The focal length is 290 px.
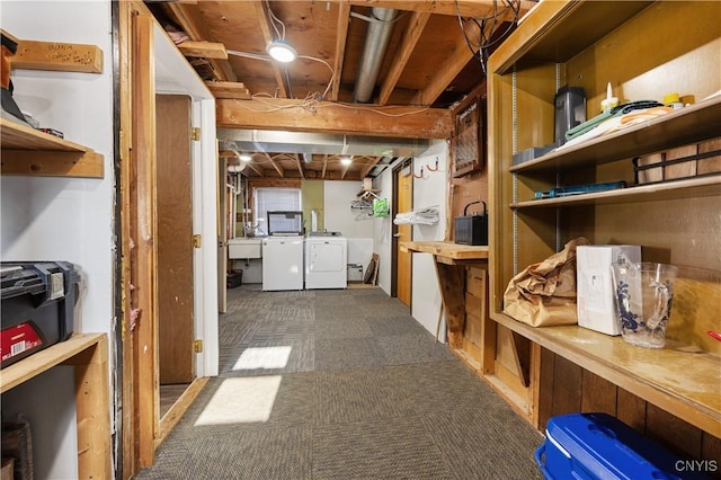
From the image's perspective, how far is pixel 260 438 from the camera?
1488 millimetres

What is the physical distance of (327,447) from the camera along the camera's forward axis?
1.43 metres

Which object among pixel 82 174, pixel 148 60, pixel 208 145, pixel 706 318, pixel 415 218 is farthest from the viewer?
pixel 415 218

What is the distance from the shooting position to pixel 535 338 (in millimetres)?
1014

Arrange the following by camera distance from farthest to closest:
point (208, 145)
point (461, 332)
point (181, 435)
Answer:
point (461, 332)
point (208, 145)
point (181, 435)

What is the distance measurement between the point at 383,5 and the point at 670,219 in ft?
4.49

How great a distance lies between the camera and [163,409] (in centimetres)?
173

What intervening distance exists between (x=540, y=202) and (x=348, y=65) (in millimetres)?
1831

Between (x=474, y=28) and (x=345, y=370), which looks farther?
(x=345, y=370)

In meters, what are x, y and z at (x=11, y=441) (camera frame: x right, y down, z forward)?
(-1.17, 0.67, 0.96)

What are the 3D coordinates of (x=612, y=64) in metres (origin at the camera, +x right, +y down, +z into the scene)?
(0.95, -0.66, 1.09)

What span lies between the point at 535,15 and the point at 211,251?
7.13 feet

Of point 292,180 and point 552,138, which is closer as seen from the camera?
point 552,138

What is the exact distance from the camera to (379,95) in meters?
2.58

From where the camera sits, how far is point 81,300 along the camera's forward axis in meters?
1.07

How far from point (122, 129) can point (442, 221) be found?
241 centimetres

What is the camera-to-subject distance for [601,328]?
99cm

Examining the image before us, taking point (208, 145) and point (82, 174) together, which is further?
point (208, 145)

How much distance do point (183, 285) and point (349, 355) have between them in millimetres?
1401

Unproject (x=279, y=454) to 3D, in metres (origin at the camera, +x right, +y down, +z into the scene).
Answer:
(-0.39, 1.03, 1.38)

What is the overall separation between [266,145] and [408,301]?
8.63 feet

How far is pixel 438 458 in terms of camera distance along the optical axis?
1.37 m

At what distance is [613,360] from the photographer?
2.60 feet
